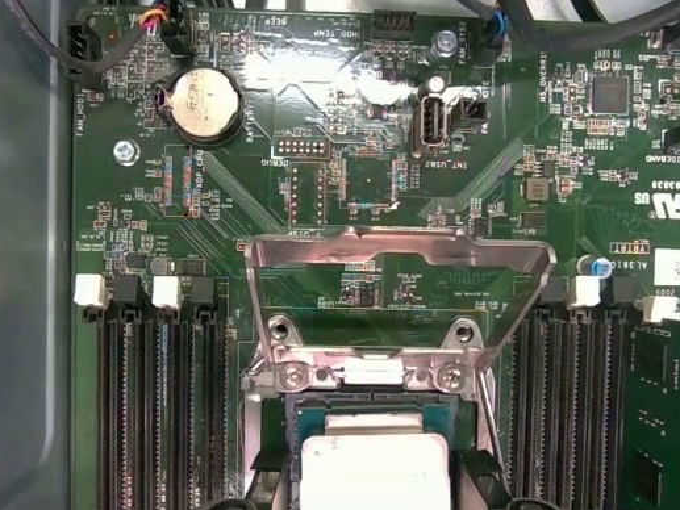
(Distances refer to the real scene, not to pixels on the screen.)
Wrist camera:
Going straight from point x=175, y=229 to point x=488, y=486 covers 112 mm.
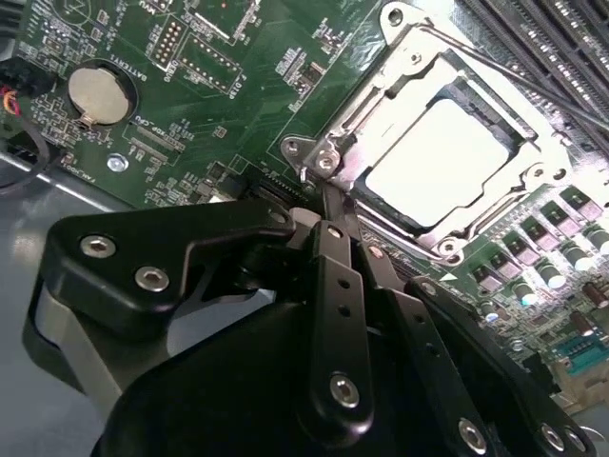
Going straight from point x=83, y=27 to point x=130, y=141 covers 40 mm.
